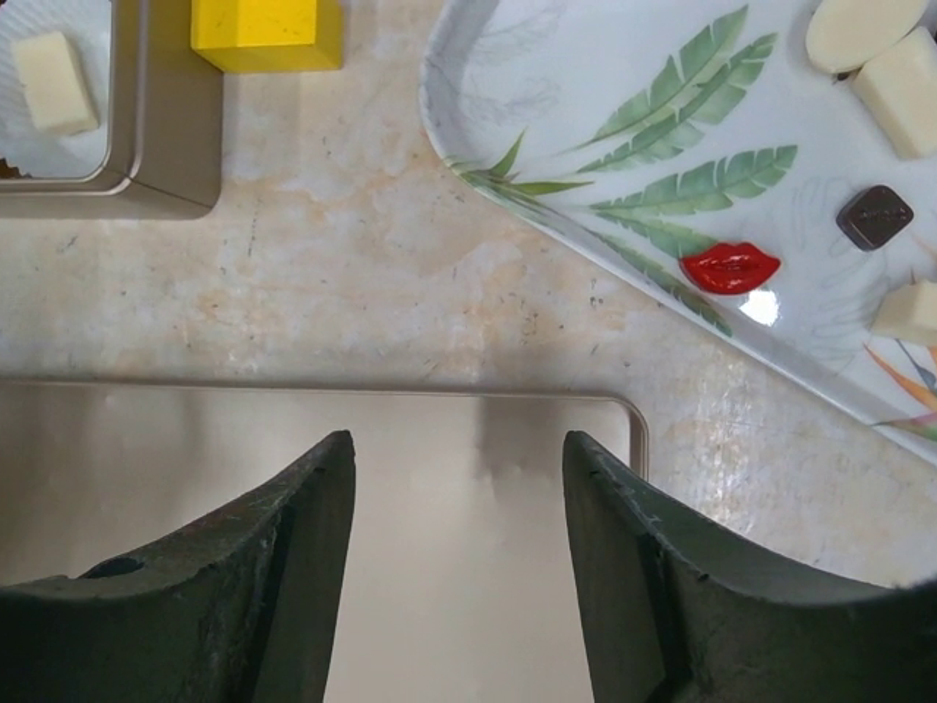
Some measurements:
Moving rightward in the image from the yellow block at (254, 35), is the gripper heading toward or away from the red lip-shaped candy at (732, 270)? toward
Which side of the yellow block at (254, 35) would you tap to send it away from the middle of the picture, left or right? right
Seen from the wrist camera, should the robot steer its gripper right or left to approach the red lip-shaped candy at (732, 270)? right
